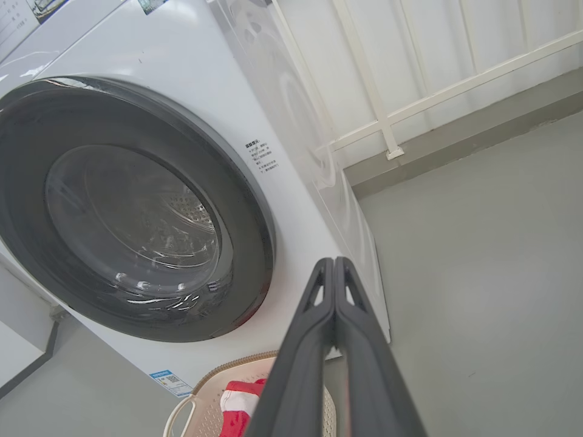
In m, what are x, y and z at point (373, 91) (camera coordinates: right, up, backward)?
(0.313, 0.481, -1.146)

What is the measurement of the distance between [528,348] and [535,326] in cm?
5.0

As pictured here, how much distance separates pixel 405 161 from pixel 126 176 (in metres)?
0.965

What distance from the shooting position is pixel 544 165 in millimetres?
818

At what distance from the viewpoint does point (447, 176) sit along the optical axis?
104.6cm

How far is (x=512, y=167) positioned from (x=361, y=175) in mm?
540

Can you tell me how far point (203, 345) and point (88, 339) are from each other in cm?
116.6

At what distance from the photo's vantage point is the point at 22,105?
0.410m

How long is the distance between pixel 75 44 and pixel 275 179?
11.34 inches

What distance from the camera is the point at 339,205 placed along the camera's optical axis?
1.995ft

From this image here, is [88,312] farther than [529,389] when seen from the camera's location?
Yes

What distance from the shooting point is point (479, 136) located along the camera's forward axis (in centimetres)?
104.7

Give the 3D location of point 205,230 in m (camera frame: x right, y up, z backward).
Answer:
(-0.150, -0.022, -0.546)

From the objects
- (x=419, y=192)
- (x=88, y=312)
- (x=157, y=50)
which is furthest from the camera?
(x=419, y=192)

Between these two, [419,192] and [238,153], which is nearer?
[238,153]

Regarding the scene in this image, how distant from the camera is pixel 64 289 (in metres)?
0.562

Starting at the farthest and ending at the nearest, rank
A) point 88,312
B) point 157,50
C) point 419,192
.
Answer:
1. point 419,192
2. point 88,312
3. point 157,50

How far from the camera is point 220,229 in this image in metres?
0.470

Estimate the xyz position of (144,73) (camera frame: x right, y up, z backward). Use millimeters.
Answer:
(-177, 176, -395)

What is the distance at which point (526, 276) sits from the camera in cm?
55.7

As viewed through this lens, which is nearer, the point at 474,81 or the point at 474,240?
the point at 474,240

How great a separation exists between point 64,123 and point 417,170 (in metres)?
1.059

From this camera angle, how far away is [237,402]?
1.614ft
